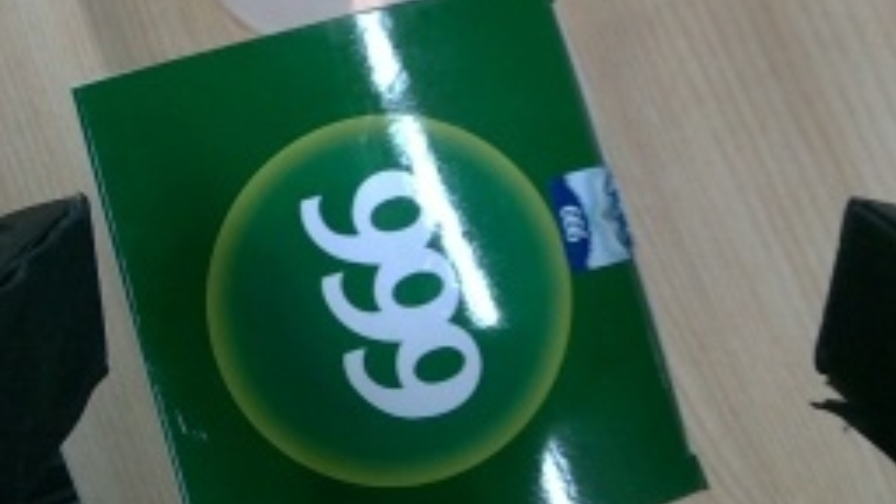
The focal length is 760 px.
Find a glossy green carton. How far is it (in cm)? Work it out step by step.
Position in the image: (414, 397)
Opposite edges: (147, 369), (625, 234)
Size in the image = sqrt((625 - 147)^2 + (369 - 234)^2) = 497 px
Real size ≈ 7.5 cm
Distance = focal length * real size / size in the image = 760 * 7.5 / 497 = 11.5 cm
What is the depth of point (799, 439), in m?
0.199
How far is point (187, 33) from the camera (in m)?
0.189
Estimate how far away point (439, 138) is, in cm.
11.6
